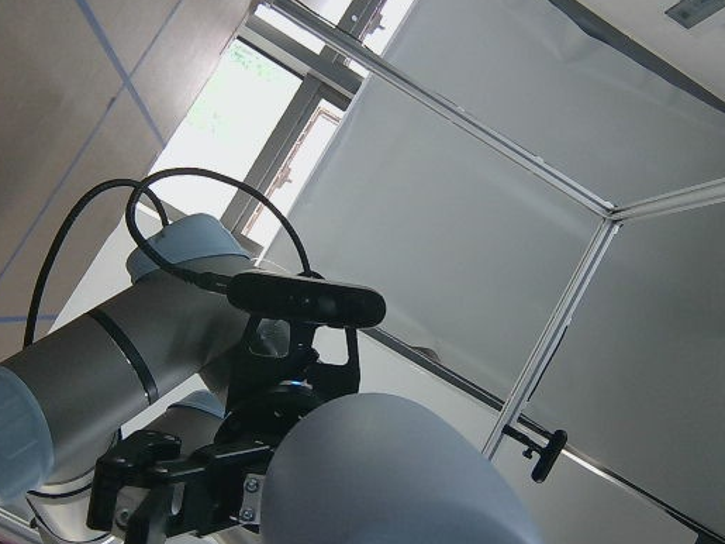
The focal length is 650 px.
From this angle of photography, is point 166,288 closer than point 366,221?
Yes

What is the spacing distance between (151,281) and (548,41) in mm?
2899

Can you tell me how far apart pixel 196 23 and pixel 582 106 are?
92.55 inches

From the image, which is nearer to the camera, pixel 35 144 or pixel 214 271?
pixel 214 271

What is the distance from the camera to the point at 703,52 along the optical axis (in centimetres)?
286.8

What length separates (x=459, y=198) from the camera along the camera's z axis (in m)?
2.84

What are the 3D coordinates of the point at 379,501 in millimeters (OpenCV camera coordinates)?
(4, 56, 159)

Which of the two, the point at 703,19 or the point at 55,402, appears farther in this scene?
the point at 703,19

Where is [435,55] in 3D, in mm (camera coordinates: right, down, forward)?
(326, -962, 2913)

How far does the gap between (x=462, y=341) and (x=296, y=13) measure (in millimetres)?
1800

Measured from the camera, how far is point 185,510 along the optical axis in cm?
29.0

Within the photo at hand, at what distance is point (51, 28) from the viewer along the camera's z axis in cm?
67.0

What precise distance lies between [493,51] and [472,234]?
844 mm

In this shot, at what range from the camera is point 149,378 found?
448 mm

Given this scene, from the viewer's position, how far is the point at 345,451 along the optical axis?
0.589 ft

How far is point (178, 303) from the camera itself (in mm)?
470

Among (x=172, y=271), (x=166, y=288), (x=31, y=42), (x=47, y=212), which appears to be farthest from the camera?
(x=47, y=212)

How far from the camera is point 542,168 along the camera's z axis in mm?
1457

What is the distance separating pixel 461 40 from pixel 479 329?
1290 mm

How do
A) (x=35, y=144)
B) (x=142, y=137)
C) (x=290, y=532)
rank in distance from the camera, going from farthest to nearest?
(x=142, y=137) > (x=35, y=144) > (x=290, y=532)

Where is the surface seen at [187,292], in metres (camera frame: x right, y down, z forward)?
(-0.127, 0.015, 0.477)

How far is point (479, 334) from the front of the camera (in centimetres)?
285.4

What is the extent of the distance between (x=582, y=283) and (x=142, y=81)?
1.00m
